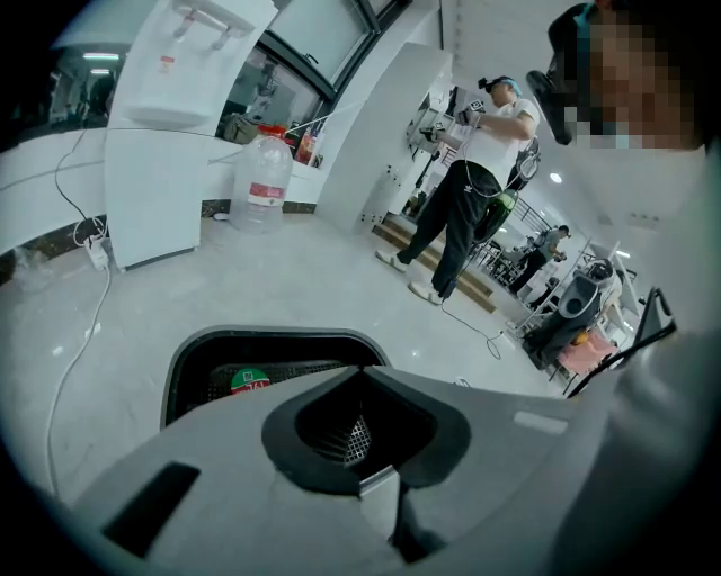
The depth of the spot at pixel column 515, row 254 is 320.1 centimetres.
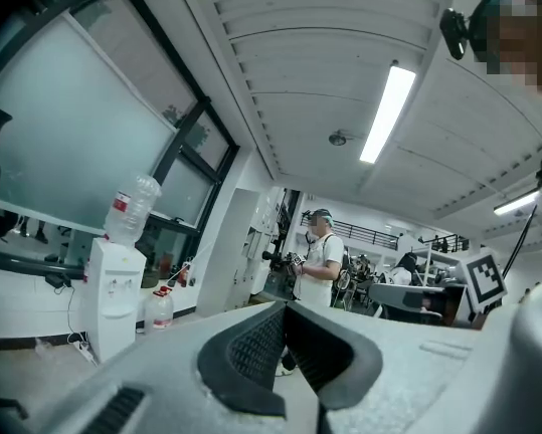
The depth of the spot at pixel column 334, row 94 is 139.1 centimetres.
